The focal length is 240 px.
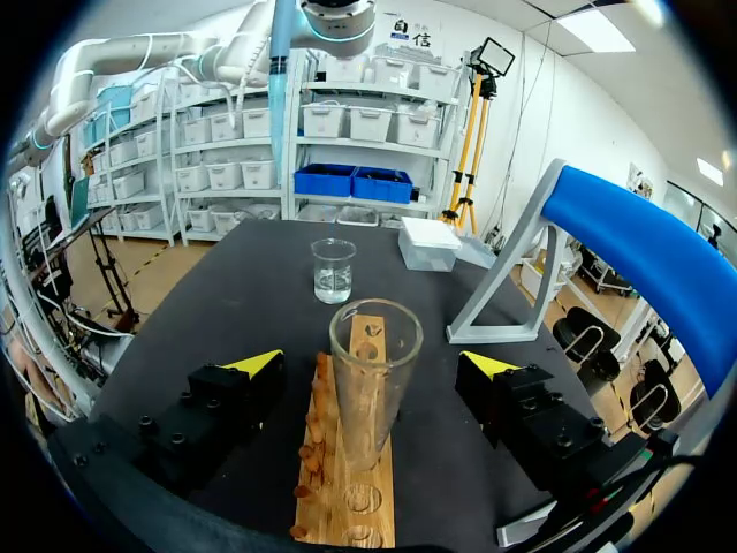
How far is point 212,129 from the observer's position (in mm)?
1411

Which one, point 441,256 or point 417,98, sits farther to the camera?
point 417,98

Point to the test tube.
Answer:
(371, 381)

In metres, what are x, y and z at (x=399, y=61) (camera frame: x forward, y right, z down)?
(1.203, 0.173, -1.417)

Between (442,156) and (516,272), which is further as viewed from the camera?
(516,272)

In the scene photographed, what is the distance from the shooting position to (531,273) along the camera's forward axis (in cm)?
182.7

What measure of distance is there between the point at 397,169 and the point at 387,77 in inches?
36.35

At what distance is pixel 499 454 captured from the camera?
0.176m

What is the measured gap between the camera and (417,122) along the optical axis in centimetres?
137.8

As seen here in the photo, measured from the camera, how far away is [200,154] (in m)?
1.812

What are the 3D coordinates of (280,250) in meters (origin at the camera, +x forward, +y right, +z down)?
(0.494, -0.200, -0.040)

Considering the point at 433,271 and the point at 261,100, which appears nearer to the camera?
the point at 433,271

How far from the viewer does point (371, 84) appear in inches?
50.21

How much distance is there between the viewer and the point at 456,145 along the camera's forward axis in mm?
1492

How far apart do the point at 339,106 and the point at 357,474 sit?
1689 mm

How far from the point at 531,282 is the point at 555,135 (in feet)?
5.651

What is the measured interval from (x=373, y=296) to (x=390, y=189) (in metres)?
1.361

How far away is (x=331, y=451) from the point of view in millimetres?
168
